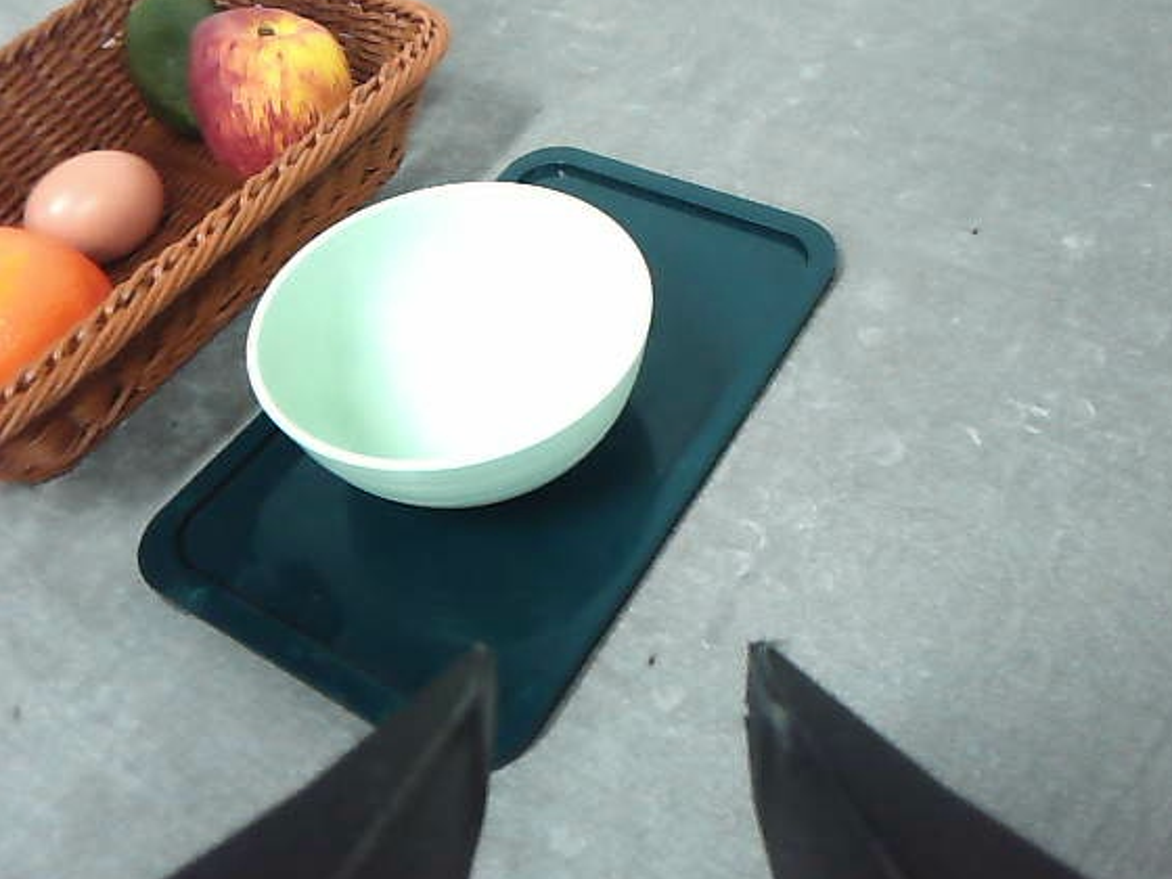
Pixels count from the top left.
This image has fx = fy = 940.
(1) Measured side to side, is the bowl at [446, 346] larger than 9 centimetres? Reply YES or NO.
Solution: YES
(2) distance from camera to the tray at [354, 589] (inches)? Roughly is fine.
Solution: 13 inches from the camera.
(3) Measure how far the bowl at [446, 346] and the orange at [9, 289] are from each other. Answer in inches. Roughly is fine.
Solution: Around 6 inches.
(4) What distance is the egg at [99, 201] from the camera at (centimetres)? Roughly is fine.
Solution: It's about 39 centimetres away.
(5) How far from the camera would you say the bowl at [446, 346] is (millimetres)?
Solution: It's 367 millimetres away.
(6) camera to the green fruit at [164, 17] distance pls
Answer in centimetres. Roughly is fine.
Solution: Its depth is about 44 centimetres.
